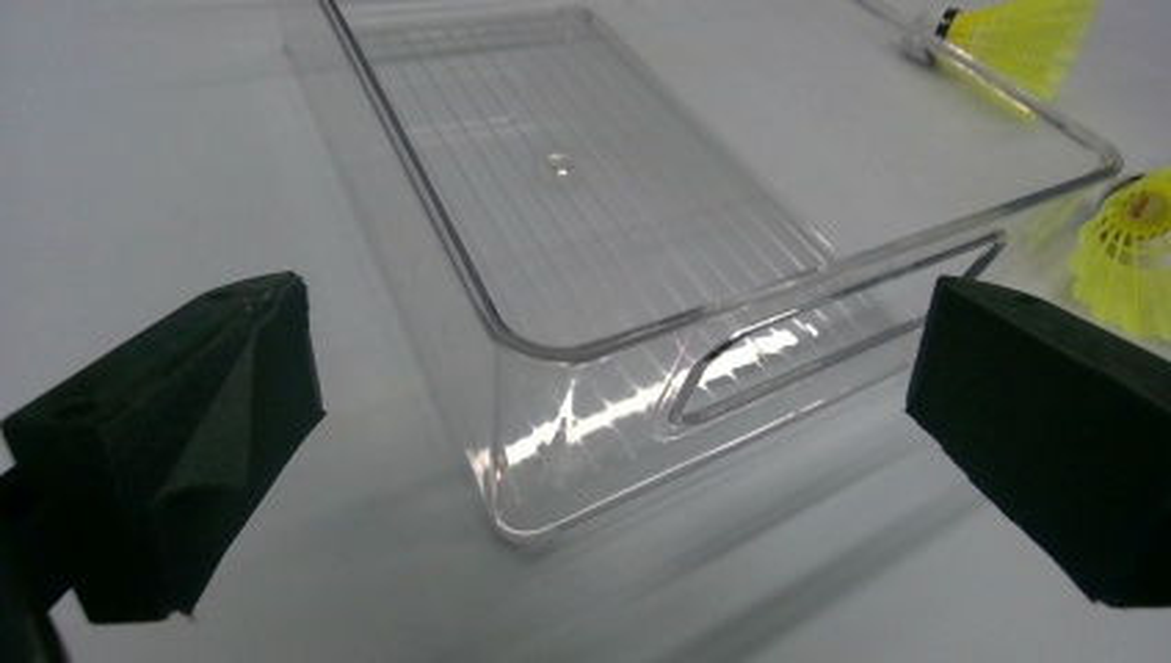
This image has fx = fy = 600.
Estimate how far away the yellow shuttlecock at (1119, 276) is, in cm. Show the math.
True span ≈ 5.4 cm
Edges: (1119, 189), (1119, 324)
Span in the image = 324 - 189 = 135 px
Distance = focal length * true span / span in the image = 600 * 5.4 / 135 = 24.0 cm
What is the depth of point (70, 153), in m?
0.20
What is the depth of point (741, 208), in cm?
23.4
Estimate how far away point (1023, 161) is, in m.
0.29
